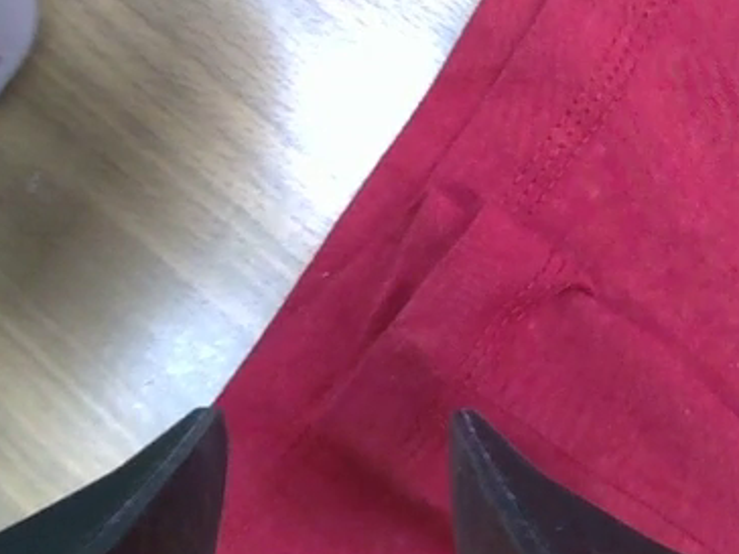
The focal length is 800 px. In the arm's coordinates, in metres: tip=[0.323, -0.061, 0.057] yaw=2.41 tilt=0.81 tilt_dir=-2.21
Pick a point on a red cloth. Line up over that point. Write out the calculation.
Red cloth: pixel (681, 228)
Going straight down, the gripper lands at: (360, 394)
Error right in the picture ~ 0.074 m
Error up in the picture ~ 0.038 m
Picture right, in the arm's axes = (cos(yaw), sin(yaw)) = (cos(2.41), sin(2.41)) = (-0.744, 0.668)
Picture up, in the arm's axes = (-sin(yaw), cos(yaw)) = (-0.668, -0.744)
Move = error right * picture right + error up * picture up = 0.074 * (-0.744, 0.668) + 0.038 * (-0.668, -0.744) = (-0.080, 0.021) m
Target = tip + move = (0.323, -0.061) + (-0.080, 0.021) = (0.243, -0.040) m
Length of the move = sqrt((-0.080)**2 + 0.021**2) = 0.083 m
Lined up already (within 0.02 m)? 0.083 >= 0.02, so no
